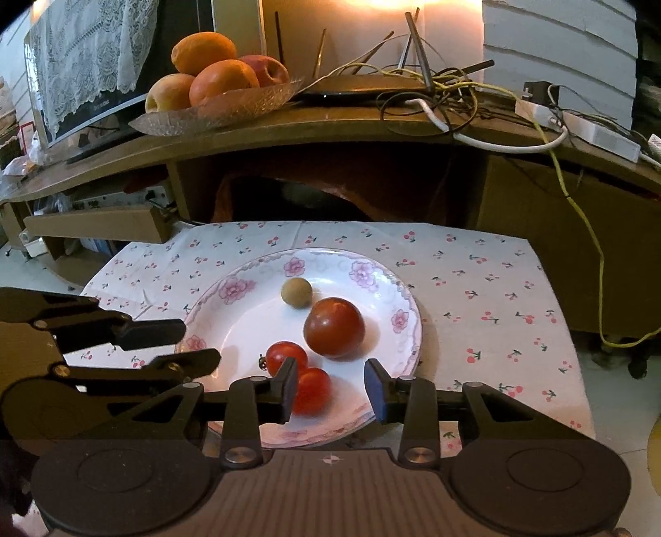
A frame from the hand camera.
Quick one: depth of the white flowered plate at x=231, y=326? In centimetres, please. 25.2 centimetres.
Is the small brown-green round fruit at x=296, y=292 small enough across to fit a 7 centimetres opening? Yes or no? Yes.
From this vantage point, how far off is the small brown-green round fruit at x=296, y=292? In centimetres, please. 25.2 centimetres.
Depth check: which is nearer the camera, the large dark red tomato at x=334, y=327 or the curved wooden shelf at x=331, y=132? The large dark red tomato.
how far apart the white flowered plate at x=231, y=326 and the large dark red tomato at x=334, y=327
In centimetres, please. 10.0 centimetres.
